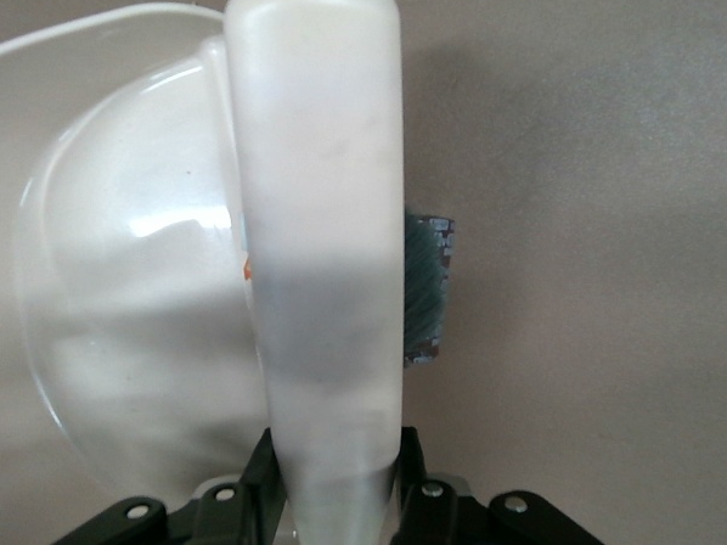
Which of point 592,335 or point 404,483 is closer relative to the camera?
point 404,483

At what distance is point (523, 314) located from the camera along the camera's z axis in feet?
0.574

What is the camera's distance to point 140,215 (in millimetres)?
182

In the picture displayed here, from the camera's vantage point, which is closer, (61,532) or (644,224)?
(644,224)

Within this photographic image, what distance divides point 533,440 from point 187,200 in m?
0.161

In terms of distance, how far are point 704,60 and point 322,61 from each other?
0.451 ft

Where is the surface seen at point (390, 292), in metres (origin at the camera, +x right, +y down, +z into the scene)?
(0.007, 0.005, 0.113)

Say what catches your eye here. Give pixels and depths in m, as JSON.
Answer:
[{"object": "brush", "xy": [321, 206], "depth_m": 0.103}]

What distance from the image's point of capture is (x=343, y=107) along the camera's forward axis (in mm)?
96

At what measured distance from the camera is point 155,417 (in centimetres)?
19.5

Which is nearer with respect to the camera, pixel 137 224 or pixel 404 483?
pixel 404 483

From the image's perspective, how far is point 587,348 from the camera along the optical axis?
0.171m

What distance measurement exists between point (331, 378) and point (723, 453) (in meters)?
0.149

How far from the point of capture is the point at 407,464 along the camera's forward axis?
0.132m

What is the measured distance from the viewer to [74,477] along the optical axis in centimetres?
21.0

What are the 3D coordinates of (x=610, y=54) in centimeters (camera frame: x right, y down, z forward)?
(8.4, -7.5, 15.9)

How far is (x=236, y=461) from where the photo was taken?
0.645ft

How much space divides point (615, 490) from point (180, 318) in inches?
7.10
